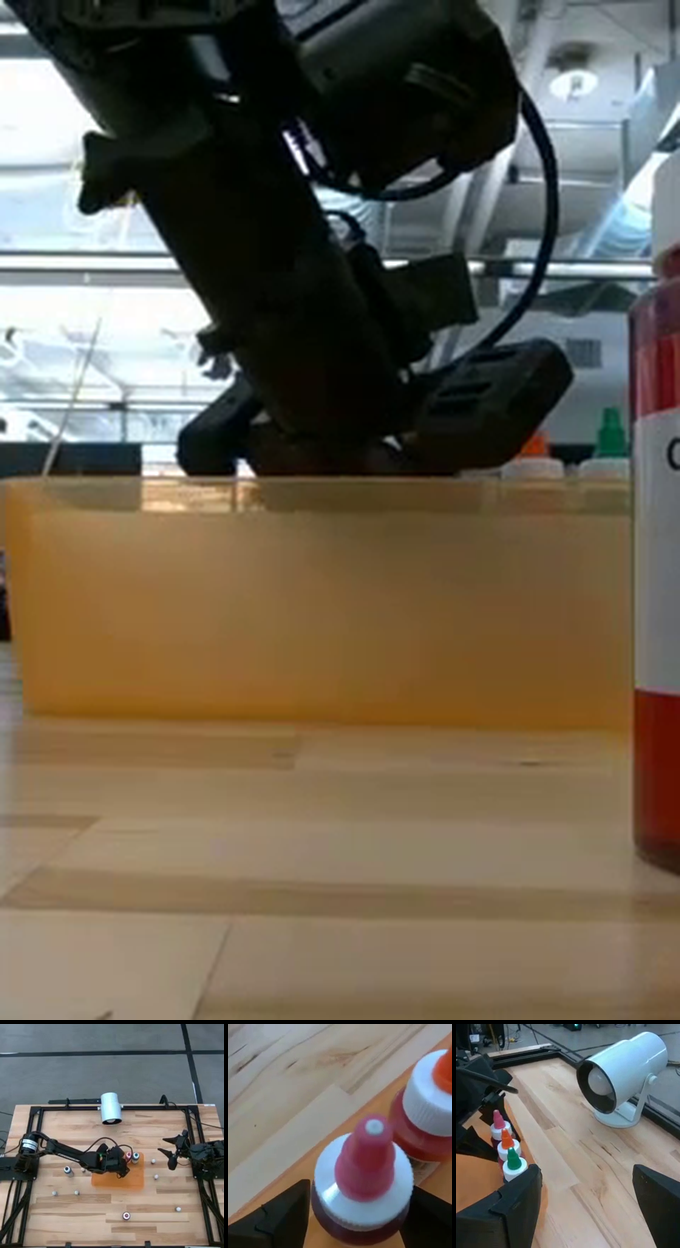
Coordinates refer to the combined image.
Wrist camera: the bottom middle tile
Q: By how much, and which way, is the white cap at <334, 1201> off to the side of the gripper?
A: 0.9 centimeters to the left
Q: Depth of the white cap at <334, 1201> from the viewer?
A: 7.4 centimeters
